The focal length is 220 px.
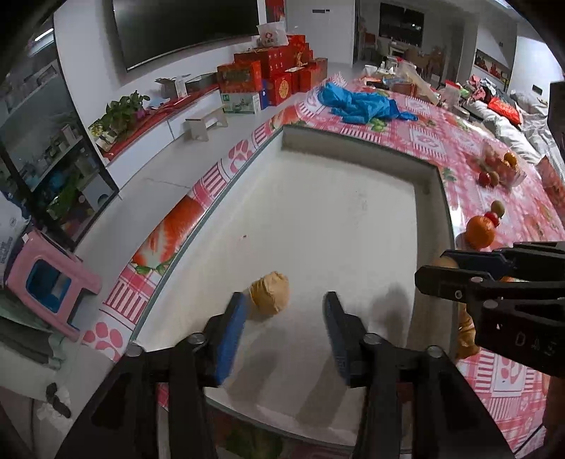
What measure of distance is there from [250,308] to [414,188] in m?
0.232

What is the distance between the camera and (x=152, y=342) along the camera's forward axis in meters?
0.127

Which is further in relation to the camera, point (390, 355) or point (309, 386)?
point (309, 386)

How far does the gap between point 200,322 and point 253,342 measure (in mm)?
45

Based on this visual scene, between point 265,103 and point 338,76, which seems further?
point 265,103

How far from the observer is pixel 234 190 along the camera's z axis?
19.6cm

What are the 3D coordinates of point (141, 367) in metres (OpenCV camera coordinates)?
(-0.051, 0.045, 0.056)

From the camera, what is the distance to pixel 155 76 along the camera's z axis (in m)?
1.091

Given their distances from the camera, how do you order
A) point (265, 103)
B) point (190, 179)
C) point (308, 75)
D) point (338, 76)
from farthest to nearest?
point (308, 75) > point (265, 103) > point (190, 179) > point (338, 76)

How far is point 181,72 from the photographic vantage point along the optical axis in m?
1.282

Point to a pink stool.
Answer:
(49,282)

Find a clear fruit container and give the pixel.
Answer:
[501, 164]

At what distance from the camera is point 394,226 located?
197mm

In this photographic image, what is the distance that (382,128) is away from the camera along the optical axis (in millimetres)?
331

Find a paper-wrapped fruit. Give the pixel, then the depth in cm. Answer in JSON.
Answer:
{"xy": [270, 292], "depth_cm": 13.5}

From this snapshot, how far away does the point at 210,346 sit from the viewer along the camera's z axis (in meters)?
0.074

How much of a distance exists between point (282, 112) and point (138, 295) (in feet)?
0.979

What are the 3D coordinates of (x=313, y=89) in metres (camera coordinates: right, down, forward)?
(0.058, -0.305, 0.359)

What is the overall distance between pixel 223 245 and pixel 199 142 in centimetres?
148.4

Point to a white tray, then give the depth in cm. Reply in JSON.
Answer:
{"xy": [353, 152], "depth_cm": 24.8}

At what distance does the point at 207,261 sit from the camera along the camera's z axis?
7.00 inches
